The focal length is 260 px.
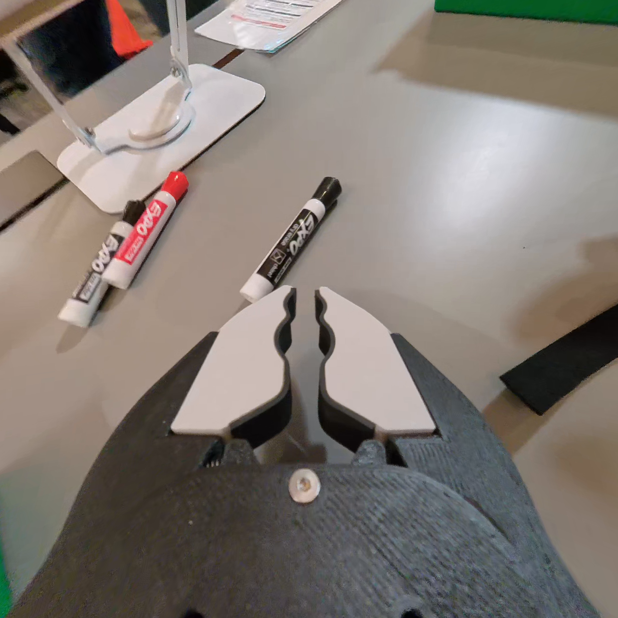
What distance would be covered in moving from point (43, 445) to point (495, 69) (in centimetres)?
49.3

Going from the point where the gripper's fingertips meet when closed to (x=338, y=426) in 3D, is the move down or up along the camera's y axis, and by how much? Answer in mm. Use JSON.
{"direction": "down", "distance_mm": 42}

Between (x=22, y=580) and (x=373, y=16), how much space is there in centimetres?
61.2

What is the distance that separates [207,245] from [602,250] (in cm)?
28.0

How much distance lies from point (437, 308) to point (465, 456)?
0.406 ft

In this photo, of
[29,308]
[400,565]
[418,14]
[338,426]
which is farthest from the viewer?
[418,14]

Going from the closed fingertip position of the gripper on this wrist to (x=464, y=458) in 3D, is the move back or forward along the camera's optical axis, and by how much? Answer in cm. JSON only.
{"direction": "back", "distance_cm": 8.6}

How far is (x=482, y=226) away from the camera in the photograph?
0.187 metres

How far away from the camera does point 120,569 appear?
4.0cm

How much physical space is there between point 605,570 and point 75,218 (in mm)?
447

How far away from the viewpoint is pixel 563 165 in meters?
0.196

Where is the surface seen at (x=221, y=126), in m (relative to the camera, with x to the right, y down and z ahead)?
(-0.095, -0.198, 0.282)

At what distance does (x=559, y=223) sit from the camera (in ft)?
0.582

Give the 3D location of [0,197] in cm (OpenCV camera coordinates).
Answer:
(-36.2, -13.0, 30.3)

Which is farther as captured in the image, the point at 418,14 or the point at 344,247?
the point at 418,14

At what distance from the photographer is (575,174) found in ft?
0.626

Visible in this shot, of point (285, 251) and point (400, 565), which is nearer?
point (400, 565)

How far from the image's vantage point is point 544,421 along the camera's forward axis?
13.4 centimetres

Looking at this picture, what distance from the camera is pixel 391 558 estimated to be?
0.041 meters

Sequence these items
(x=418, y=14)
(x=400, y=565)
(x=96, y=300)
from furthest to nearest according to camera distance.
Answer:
(x=418, y=14) → (x=96, y=300) → (x=400, y=565)

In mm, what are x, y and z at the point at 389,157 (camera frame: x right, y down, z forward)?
(71, -133, 229)

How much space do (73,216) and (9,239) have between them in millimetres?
72

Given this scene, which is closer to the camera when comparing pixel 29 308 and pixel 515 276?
pixel 515 276

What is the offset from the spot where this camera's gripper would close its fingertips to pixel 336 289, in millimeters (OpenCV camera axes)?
(22, -5, 41)

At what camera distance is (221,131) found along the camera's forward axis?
279mm

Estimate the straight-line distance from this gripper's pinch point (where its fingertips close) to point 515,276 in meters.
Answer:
0.138

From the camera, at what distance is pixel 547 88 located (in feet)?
0.759
